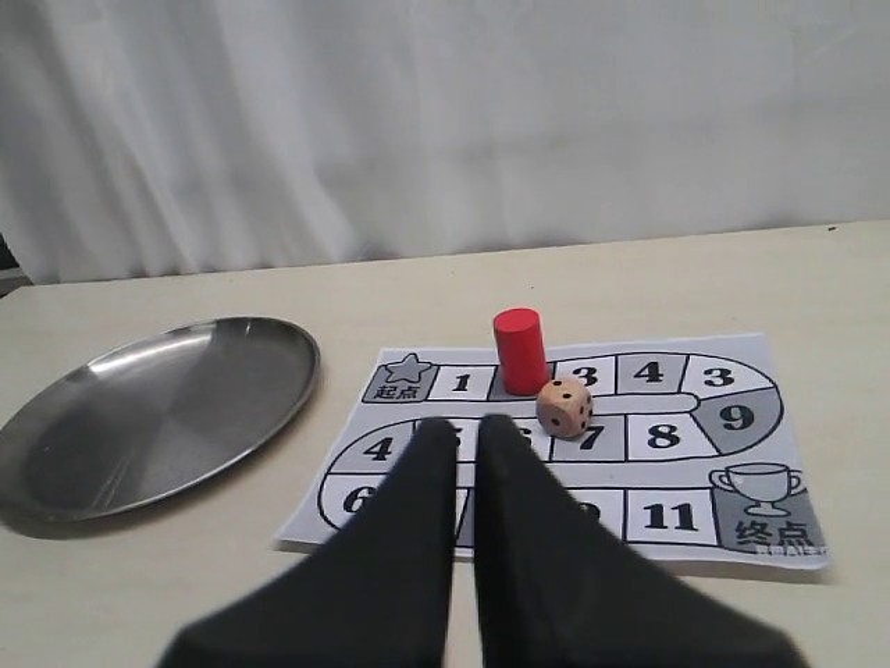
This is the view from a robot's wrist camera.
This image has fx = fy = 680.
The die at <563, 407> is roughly 0.035 m across.
